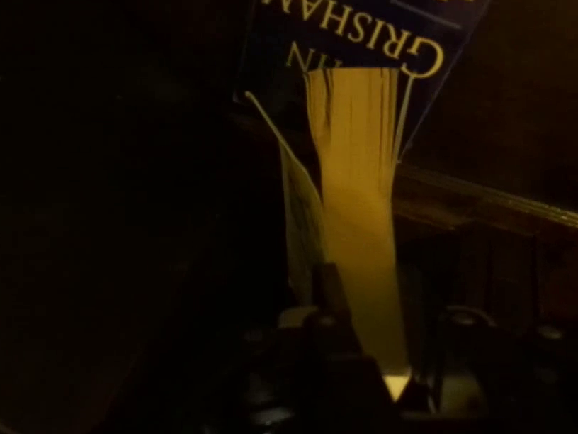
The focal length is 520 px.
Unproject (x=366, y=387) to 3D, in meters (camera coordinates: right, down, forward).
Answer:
(0.014, 0.031, 0.094)

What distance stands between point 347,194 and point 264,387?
0.276 ft

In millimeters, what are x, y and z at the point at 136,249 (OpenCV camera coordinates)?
(-74, 16, 250)

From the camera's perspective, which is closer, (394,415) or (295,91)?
(394,415)

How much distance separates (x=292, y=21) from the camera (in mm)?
266

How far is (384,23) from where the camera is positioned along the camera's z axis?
0.25m

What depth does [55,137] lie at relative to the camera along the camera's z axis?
0.813ft

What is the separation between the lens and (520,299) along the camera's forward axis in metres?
0.30

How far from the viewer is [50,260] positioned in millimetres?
219

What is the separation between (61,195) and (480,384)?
0.20m

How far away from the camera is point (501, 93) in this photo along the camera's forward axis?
29.3 cm

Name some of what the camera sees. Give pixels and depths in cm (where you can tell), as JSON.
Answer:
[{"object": "white book", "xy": [358, 164]}, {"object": "blue book", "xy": [353, 10], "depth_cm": 25.4}]

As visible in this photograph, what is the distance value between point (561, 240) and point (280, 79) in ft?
0.68

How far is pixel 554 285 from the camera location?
0.37 meters

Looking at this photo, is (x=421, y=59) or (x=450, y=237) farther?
(x=450, y=237)

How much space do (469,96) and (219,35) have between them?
15.1 cm

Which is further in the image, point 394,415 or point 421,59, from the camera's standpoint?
point 421,59

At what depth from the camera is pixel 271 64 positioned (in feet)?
0.94
